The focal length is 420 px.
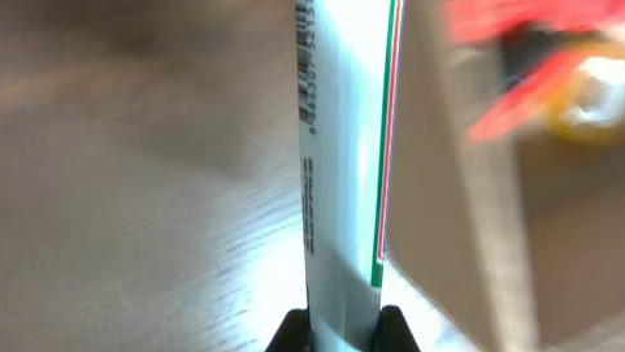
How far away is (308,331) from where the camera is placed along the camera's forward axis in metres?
0.084

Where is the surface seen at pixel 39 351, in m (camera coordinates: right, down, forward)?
(-0.126, 0.081, 0.198)

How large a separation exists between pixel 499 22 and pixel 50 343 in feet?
0.870

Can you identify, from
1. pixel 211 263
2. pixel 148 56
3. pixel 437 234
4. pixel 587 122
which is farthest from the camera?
pixel 587 122

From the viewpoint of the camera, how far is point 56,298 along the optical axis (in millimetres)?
196

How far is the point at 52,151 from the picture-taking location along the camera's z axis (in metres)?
0.185

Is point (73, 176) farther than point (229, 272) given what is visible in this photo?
No

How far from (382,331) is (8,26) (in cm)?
18.7

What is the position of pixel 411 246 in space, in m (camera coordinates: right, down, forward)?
(0.043, 0.031, 0.182)

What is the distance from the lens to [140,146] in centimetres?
19.3

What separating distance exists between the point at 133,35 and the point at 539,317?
0.207m

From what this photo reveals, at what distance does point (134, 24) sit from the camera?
184mm

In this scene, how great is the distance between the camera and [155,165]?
196 mm

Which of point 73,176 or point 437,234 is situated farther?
point 73,176

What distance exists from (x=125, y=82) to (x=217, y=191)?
0.204 feet

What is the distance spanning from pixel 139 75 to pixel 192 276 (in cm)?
9.6

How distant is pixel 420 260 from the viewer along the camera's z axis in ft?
0.581

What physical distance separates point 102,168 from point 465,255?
0.513 ft

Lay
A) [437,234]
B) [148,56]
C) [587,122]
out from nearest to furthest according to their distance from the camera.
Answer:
1. [437,234]
2. [148,56]
3. [587,122]

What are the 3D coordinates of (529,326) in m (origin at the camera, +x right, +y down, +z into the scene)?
(0.087, 0.060, 0.163)

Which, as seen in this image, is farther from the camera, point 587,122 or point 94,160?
point 587,122

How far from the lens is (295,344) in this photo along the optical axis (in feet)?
0.246

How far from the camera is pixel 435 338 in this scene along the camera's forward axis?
24.8 centimetres
